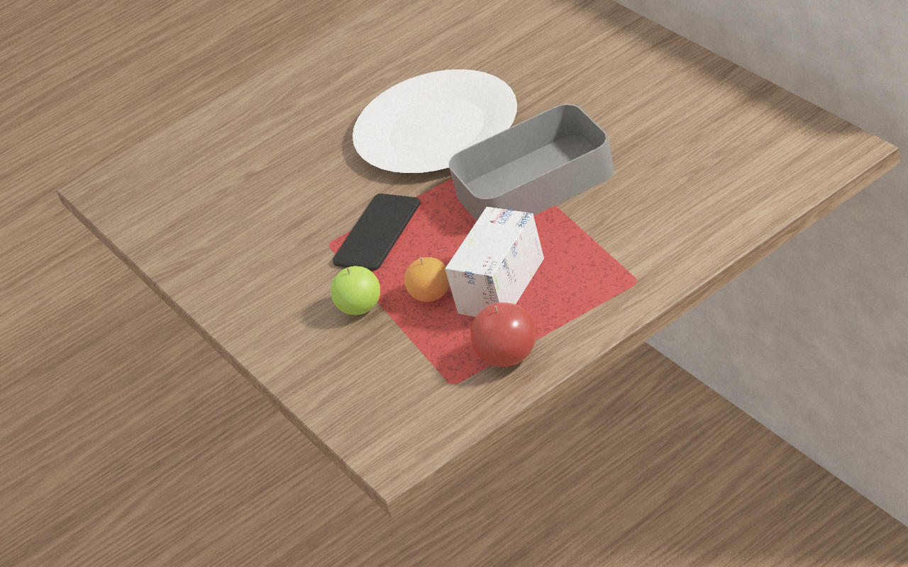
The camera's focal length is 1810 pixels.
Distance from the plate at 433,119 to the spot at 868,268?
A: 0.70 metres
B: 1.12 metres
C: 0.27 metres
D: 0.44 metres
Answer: A
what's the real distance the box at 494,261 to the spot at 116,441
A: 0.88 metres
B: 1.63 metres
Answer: B
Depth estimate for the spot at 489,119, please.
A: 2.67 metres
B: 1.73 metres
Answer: A
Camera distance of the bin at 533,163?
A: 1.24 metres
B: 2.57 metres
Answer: B
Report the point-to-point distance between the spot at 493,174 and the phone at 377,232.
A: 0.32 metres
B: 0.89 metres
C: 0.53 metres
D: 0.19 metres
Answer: D
